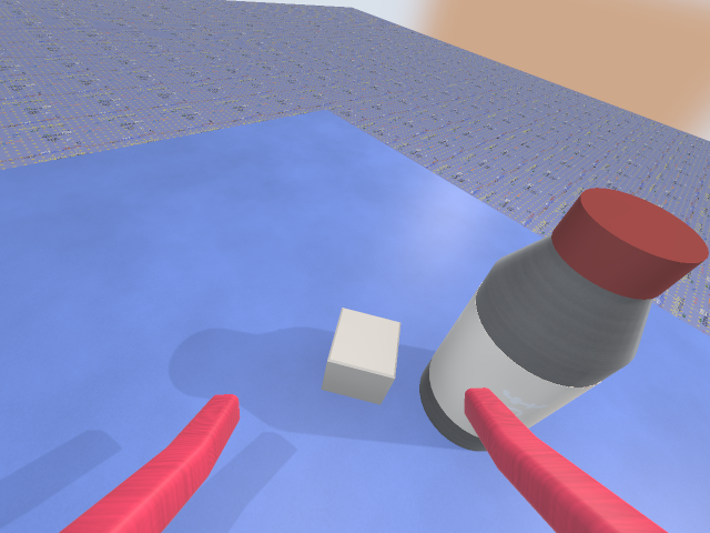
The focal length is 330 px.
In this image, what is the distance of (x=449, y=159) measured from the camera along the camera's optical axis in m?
1.84

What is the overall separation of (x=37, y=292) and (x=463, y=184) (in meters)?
1.71

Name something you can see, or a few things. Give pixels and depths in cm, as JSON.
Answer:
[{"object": "bottle", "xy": [559, 312], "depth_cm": 8.9}, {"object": "cube", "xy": [362, 356], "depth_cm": 13.5}]

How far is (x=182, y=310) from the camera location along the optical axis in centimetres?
16.8

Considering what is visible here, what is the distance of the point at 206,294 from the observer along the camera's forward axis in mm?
177

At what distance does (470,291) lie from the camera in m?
0.21

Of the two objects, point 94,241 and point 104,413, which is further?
point 94,241

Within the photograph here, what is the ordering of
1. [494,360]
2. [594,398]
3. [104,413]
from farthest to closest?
[594,398], [104,413], [494,360]

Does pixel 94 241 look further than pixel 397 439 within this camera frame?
Yes

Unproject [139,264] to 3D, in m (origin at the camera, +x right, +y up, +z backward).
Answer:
(-0.121, 0.001, -0.183)

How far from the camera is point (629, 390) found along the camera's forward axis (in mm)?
179

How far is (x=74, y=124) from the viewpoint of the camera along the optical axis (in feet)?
4.75

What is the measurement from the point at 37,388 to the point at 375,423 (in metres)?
0.14

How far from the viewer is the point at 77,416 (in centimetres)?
12.8

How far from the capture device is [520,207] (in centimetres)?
159.6

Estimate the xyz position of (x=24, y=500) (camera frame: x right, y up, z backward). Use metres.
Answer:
(-0.110, -0.078, -0.109)

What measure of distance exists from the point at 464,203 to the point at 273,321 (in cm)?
20.0

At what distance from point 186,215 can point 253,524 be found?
0.18 m
